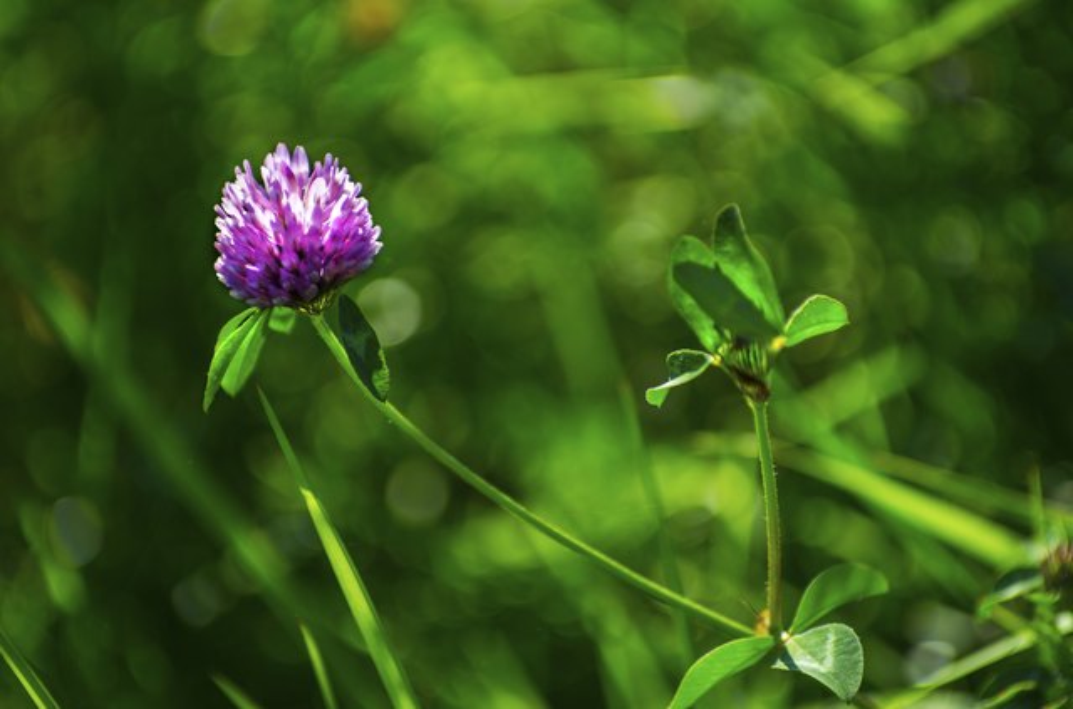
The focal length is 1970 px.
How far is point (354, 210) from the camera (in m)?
0.323
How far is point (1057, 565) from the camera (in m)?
0.344
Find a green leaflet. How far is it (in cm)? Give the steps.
Pixel: (362, 349)
Endpoints: (342, 297), (384, 399)
Apparent span = √((384 − 342)² + (399 − 297)²) = 110 px
Real span ≈ 1.8 cm
Depth = focal length × real span / apparent span = 1970 × 1.8 / 110 = 32.2 cm
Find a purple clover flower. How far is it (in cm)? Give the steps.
Pixel: (292, 232)
Endpoints: (217, 275), (361, 190)
Apparent span = √((361 − 217)² + (275 − 190)²) = 167 px
Real span ≈ 2.7 cm
Depth = focal length × real span / apparent span = 1970 × 2.7 / 167 = 31.9 cm
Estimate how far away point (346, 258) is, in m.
0.319
